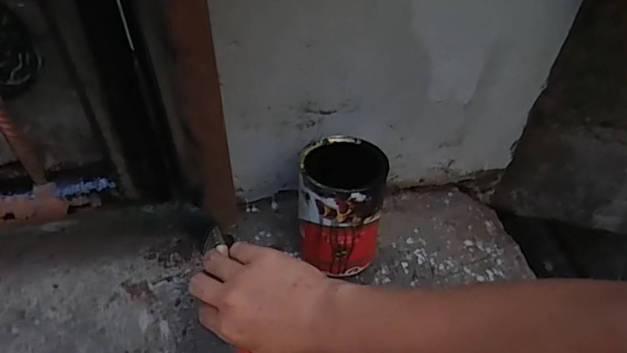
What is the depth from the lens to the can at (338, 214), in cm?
52.6
